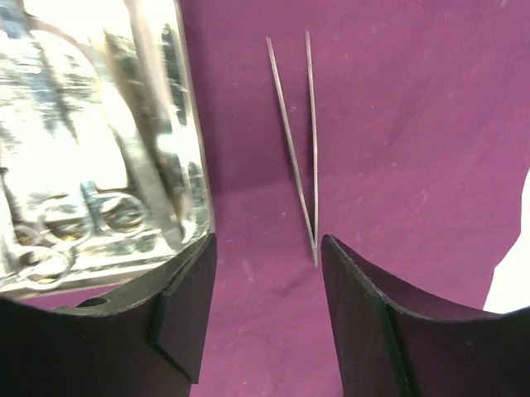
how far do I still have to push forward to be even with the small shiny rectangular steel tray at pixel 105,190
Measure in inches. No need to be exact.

~1in

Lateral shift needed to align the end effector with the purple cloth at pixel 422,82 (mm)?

right by 78mm

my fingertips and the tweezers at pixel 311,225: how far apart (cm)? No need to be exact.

~5cm

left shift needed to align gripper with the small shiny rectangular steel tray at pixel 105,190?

yes

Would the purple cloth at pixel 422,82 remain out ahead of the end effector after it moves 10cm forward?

no

